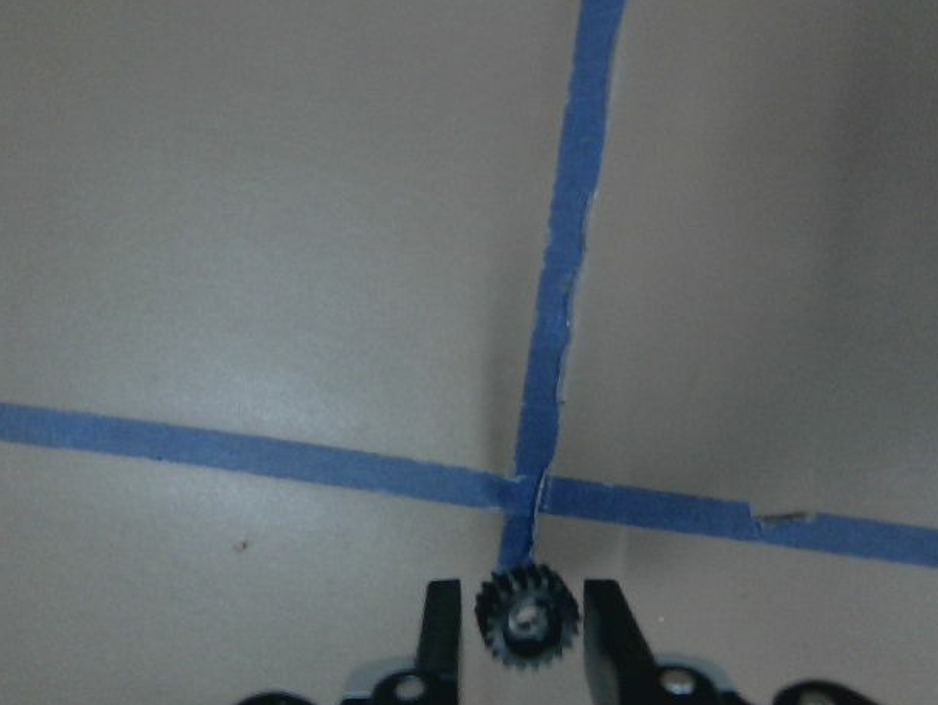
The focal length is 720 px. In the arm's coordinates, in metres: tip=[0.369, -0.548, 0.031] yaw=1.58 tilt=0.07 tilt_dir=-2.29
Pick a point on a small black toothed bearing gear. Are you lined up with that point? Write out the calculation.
Small black toothed bearing gear: at (528, 619)
Spot straight below the gripper: (522, 623)
Error right in the picture ≈ 0.002 m
Error up in the picture ≈ 0.001 m
Picture right, in the arm's axes = (cos(yaw), sin(yaw)) = (cos(1.58), sin(1.58)) = (-0.009, 1.000)
Picture up, in the arm's axes = (-sin(yaw), cos(yaw)) = (-1.000, -0.009)
Move = error right × picture right + error up × picture up = 0.002 × (-0.009, 1.000) + 0.001 × (-1.000, -0.009) = (-0.001, 0.002) m
Goal = tip + move = (0.369, -0.548) + (-0.001, 0.002) = (0.368, -0.546) m
Length of the move = √((-0.001)² + 0.002²) = 0.002 m
Lined up (within 0.02 m)? 0.002 < 0.02, so yes
